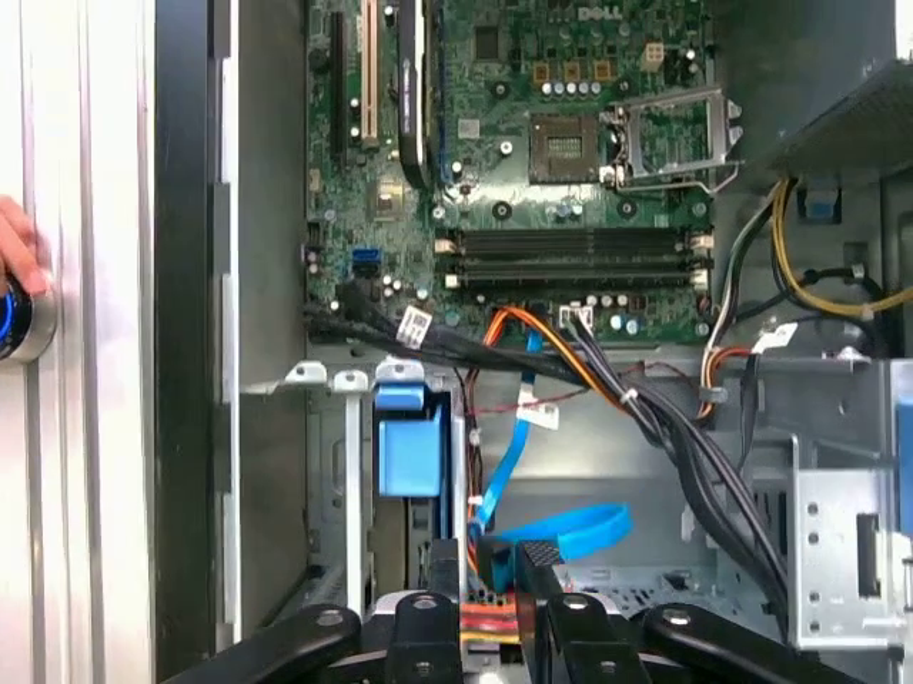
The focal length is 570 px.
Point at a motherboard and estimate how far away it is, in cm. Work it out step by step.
Pixel: (477, 167)
Edges: (308, 173), (688, 173)
Size in the image = 688 - 308 = 380 px
Real size ~ 22.4 cm
Depth = focal length * real size / size in the image = 570 * 22.4 / 380 = 33.6 cm
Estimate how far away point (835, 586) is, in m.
0.19
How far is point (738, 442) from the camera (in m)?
0.28
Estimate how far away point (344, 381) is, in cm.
20.3
